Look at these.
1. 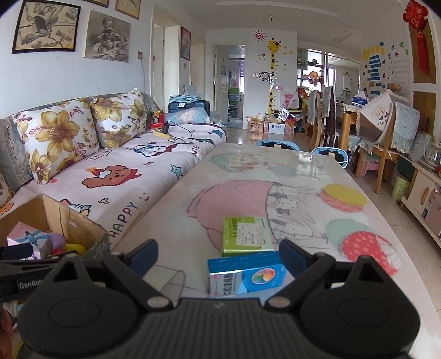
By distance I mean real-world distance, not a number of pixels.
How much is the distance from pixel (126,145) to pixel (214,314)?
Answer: approximately 132 cm
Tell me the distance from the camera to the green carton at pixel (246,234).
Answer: approximately 27 cm
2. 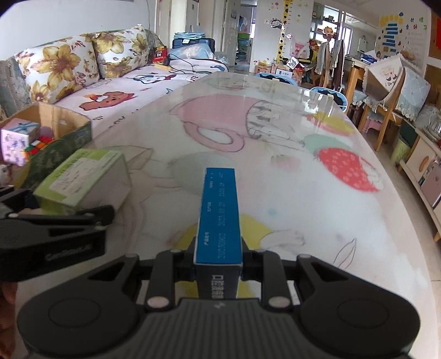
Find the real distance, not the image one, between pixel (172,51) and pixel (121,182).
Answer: approximately 177 cm
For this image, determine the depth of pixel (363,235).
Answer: approximately 19 cm
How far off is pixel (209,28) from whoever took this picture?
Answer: approximately 273 cm
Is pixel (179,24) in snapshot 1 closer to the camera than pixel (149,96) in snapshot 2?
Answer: no
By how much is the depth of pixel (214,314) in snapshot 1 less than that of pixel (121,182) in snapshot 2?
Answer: 14 cm
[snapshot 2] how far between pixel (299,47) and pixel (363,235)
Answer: approximately 391 cm
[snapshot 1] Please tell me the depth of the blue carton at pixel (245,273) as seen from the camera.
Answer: approximately 22 cm
